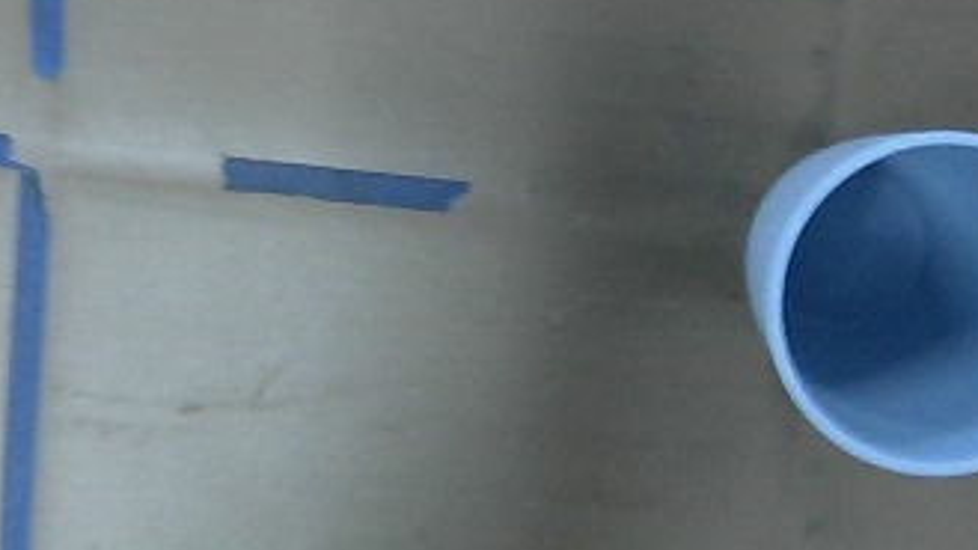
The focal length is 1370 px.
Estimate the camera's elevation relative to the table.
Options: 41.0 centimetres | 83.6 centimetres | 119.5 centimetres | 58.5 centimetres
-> 41.0 centimetres
